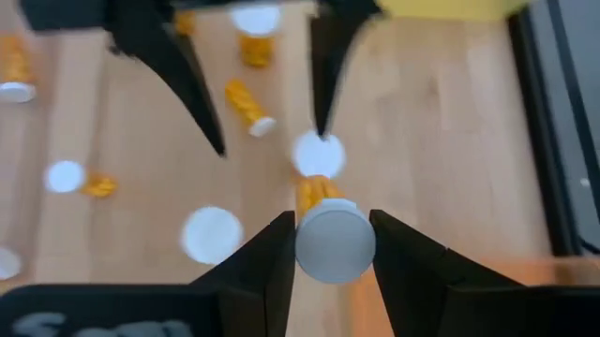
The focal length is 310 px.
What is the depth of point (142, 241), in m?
0.291
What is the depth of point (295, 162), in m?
0.259
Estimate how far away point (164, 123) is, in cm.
31.6
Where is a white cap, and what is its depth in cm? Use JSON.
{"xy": [336, 233], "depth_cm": 9.4}
